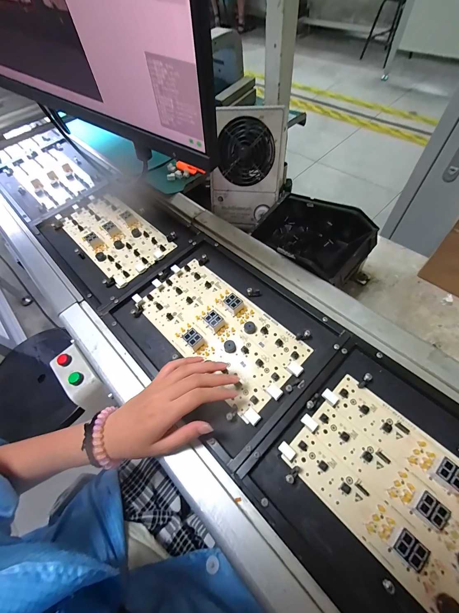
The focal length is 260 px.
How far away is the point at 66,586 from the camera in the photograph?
0.648 feet

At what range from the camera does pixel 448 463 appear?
263 mm

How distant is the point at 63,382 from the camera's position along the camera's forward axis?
364 millimetres

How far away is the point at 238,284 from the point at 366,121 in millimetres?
2518

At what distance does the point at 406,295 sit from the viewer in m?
0.504

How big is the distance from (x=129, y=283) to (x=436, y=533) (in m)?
0.498

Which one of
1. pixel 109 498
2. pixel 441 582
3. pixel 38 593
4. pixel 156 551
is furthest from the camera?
pixel 109 498

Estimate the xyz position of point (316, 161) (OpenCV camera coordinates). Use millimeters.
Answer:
(618, -1031, 1851)

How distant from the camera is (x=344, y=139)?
1.980 meters

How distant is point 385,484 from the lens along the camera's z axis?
0.272m

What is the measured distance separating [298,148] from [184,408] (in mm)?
2009

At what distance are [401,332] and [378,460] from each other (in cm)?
16.1

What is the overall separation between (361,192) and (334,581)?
1.871 meters

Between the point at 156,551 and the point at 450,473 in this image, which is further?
the point at 156,551

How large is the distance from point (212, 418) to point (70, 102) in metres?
0.424

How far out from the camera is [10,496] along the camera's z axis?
0.286 m

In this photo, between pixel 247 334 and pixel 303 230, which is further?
pixel 303 230

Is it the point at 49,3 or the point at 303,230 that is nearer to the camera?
the point at 49,3

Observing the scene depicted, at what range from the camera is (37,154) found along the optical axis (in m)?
0.731

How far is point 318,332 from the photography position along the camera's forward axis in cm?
36.8

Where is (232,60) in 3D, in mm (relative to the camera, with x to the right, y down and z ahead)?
(8, -755, 802)

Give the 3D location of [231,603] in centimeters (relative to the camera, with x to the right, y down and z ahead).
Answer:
(0.3, 42.0, 36.9)

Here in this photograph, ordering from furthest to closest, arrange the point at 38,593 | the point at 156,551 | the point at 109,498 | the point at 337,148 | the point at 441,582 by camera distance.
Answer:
1. the point at 337,148
2. the point at 109,498
3. the point at 156,551
4. the point at 441,582
5. the point at 38,593
